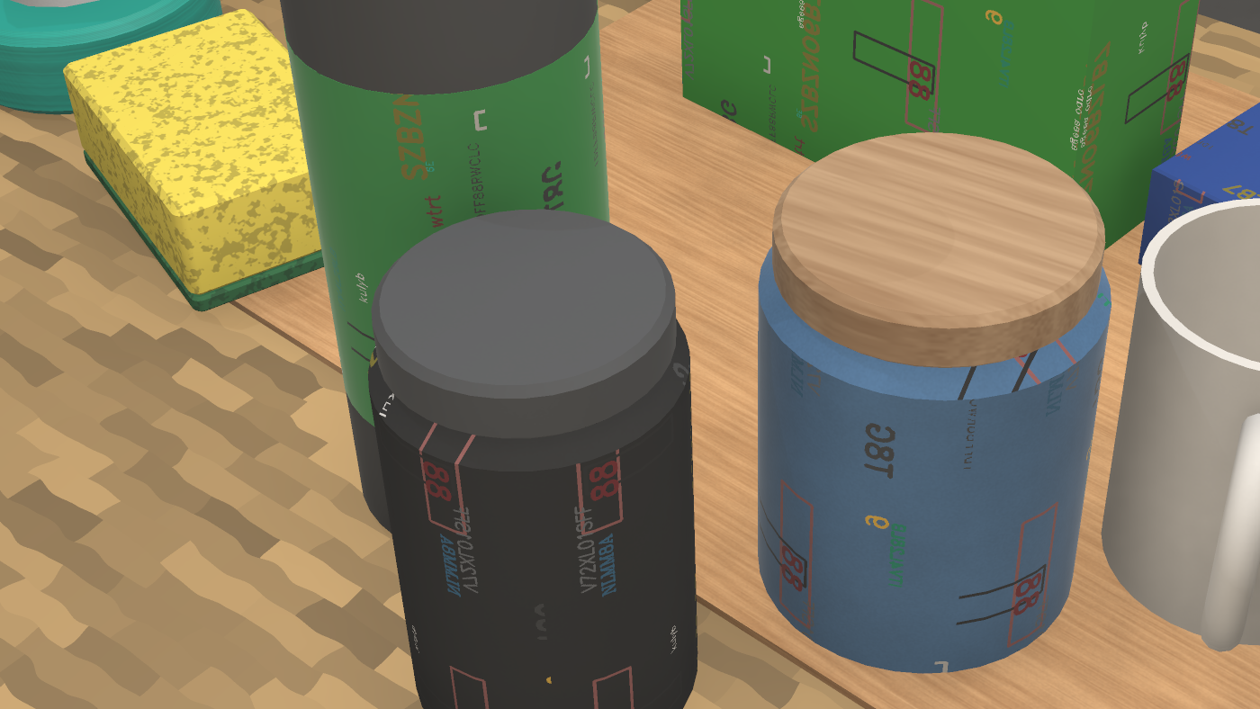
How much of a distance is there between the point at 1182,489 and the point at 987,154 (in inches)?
3.80

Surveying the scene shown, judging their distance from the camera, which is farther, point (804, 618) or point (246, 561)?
point (246, 561)

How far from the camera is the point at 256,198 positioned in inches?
24.98

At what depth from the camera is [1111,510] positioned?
1.771 feet

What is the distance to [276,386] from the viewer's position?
2.043ft

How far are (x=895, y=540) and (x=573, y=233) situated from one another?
0.107 meters

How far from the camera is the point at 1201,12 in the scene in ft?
6.758

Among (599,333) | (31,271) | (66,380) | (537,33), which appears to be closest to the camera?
(599,333)

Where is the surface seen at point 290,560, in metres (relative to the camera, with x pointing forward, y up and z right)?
(0.564, -0.057, -0.095)

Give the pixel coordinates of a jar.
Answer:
(927, 398)

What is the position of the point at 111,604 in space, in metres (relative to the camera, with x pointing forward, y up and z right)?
(0.554, -0.068, -0.142)

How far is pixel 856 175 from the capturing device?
0.488 m

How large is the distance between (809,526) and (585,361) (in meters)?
0.097

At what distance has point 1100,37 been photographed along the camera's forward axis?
23.17 inches

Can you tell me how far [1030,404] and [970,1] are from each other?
19.2 centimetres

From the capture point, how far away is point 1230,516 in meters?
0.461

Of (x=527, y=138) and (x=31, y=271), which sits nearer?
(x=527, y=138)

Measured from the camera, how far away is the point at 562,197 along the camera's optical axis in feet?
1.623
